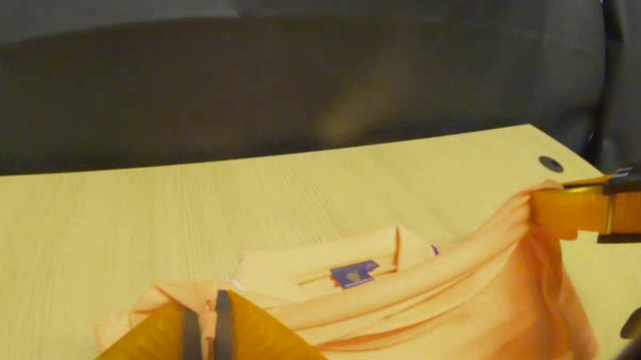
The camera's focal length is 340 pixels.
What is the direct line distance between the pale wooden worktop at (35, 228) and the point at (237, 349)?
276 millimeters
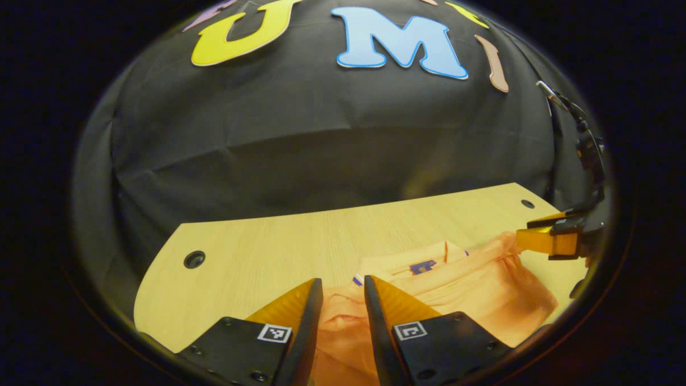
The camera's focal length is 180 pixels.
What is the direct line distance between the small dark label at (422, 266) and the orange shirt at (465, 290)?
78 millimeters
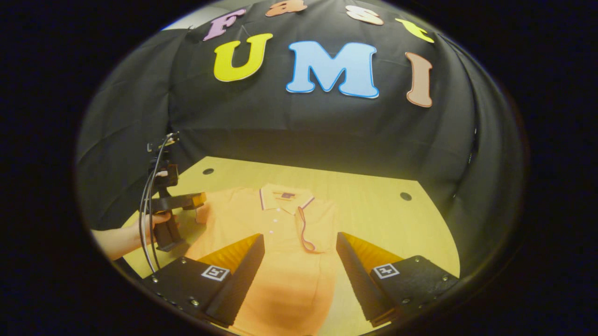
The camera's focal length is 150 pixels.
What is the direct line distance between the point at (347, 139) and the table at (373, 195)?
260 millimeters
